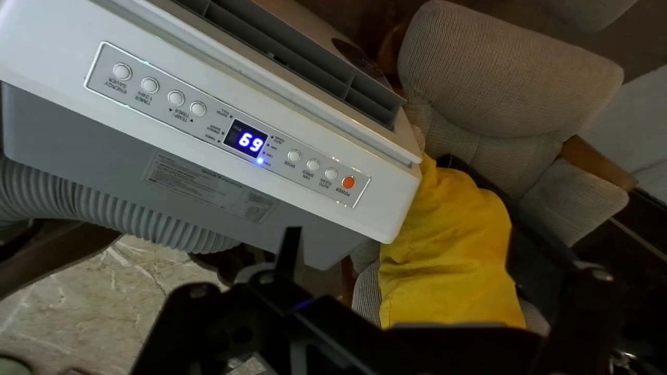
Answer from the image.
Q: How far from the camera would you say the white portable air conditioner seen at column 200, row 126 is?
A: Around 15.9 in.
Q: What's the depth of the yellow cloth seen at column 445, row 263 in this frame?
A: It's about 24.9 in away.
